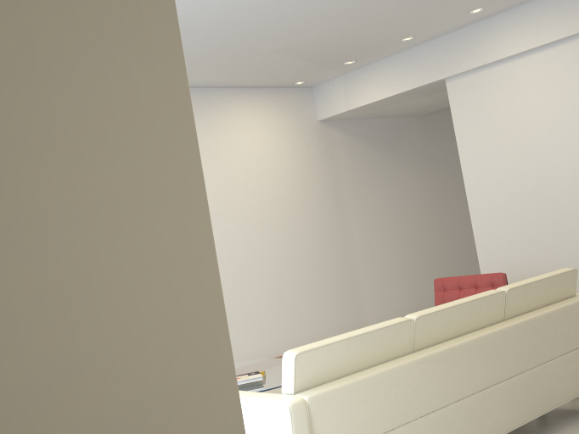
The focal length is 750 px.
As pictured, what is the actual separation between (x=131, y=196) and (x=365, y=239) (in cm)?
863

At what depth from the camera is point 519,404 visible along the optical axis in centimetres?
421

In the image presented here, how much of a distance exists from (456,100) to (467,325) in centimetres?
430

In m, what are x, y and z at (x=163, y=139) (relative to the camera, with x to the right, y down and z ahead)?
(-0.18, -0.11, 1.08)

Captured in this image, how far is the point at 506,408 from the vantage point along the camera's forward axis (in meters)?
4.12

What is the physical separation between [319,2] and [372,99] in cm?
280

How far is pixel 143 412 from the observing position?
39.6 inches

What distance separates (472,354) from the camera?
3.88 meters

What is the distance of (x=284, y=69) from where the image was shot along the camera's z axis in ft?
26.6

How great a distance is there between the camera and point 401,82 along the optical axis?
8247mm

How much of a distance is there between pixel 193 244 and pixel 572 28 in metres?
6.43

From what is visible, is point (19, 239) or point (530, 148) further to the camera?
point (530, 148)

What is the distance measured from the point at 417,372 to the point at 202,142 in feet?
16.6

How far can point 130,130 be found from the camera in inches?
41.1

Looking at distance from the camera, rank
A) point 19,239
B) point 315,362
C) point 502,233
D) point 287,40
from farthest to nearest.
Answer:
point 502,233, point 287,40, point 315,362, point 19,239

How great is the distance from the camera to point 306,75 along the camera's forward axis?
8611 millimetres

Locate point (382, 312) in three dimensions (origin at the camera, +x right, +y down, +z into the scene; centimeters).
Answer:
(118, 121, 960)

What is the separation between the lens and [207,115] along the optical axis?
827 cm

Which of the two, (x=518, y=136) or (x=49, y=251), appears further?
(x=518, y=136)

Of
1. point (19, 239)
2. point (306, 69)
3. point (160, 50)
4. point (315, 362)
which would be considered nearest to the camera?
point (19, 239)

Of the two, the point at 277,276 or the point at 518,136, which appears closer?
the point at 518,136

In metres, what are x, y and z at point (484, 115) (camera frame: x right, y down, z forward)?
(1.97, -1.03, 7.59)

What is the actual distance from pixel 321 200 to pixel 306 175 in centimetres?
36
